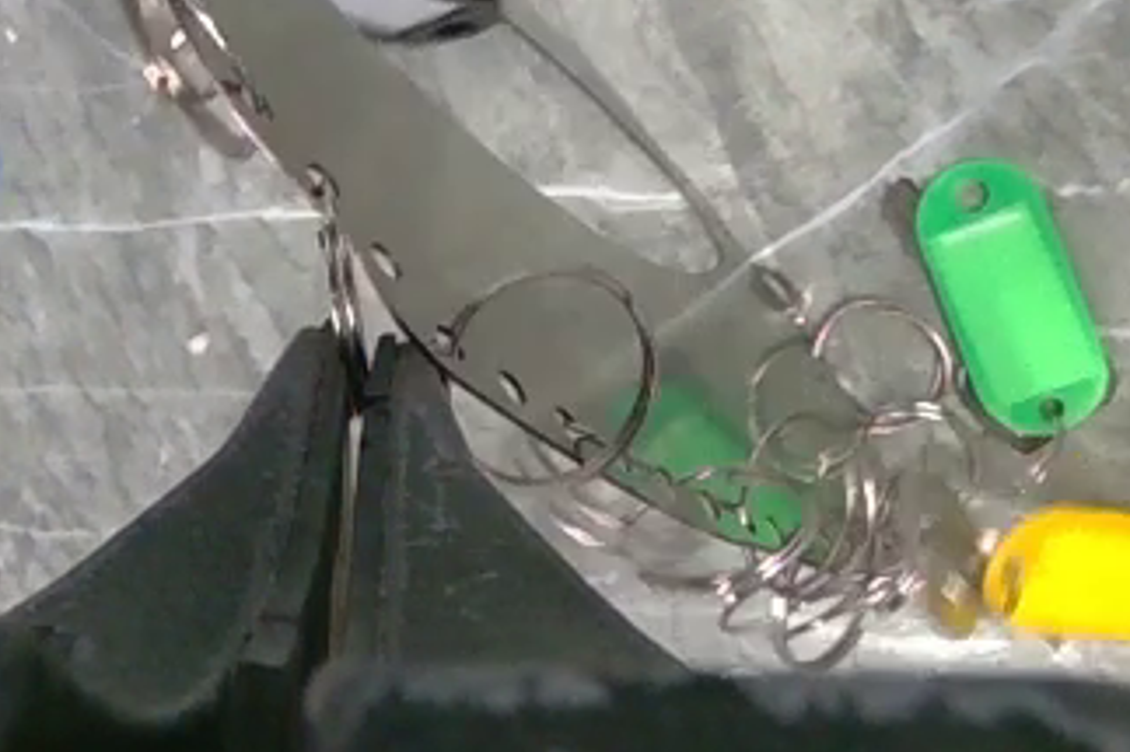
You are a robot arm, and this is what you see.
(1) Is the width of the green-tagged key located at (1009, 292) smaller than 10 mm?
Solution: No.
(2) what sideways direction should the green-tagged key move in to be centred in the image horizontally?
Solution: left
